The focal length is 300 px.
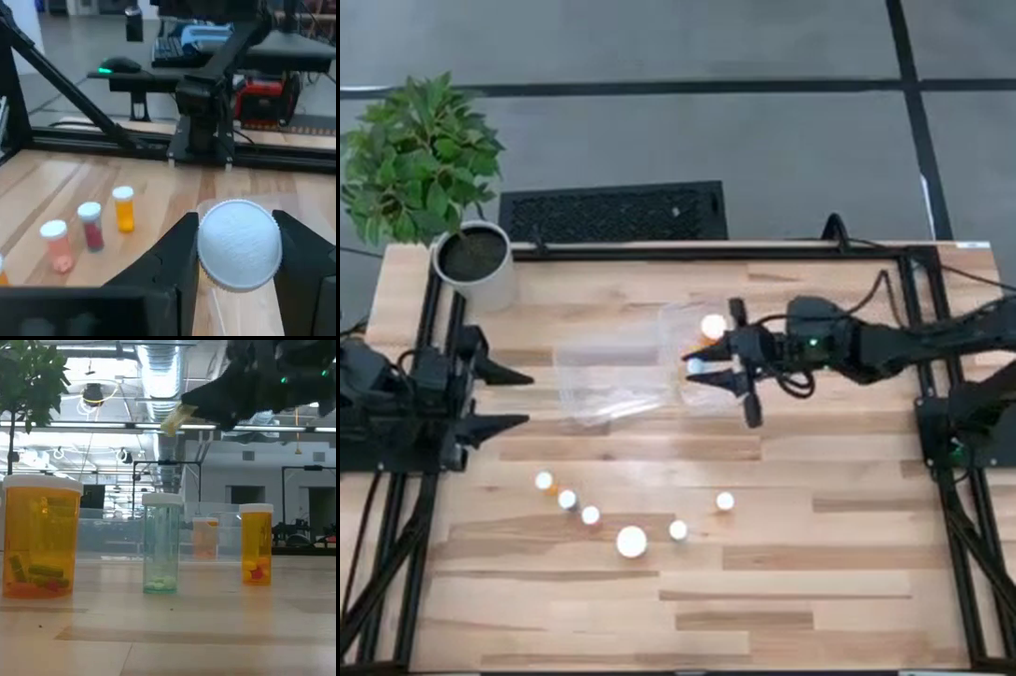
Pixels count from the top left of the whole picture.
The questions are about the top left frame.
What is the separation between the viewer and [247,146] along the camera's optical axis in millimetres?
606

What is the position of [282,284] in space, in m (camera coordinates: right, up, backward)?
(0.028, -0.029, -0.072)

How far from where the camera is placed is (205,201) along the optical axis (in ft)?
1.59

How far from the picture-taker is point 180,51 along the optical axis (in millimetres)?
1049

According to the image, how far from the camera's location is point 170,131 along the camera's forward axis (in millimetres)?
713

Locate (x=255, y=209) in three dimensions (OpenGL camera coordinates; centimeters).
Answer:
(2.6, -1.2, -8.9)

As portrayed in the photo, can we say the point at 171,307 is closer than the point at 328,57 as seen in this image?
Yes

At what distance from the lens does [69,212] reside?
1.514 ft

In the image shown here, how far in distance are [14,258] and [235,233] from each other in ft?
1.24

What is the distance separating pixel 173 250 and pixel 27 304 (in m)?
0.04

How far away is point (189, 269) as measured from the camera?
0.252 feet

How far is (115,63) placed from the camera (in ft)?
3.09

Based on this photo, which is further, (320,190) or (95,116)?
(95,116)

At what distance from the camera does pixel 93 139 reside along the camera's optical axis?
2.107 ft

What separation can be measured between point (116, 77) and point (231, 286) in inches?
36.23

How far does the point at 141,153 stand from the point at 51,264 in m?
0.28

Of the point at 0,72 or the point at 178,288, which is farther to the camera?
the point at 0,72

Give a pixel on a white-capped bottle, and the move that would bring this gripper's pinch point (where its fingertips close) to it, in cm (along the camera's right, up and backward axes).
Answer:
[241,245], offset (0.1, -0.2, 2.5)
